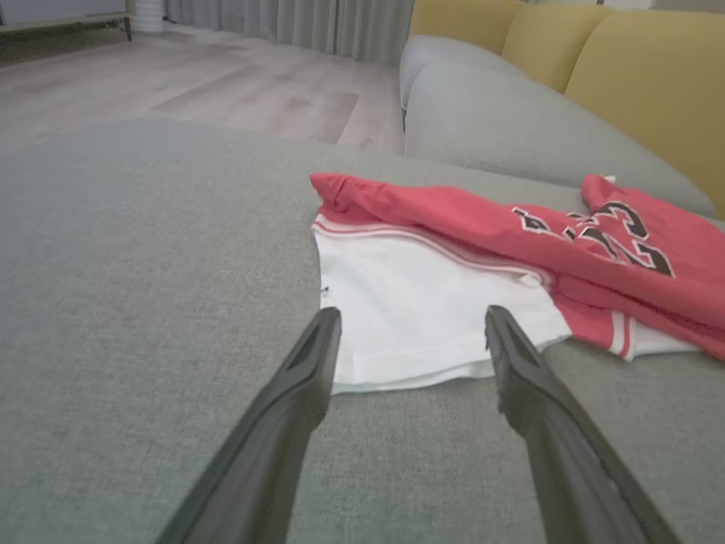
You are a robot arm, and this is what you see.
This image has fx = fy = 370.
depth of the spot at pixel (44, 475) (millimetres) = 139
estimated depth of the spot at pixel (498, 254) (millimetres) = 230
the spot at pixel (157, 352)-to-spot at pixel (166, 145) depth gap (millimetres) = 188
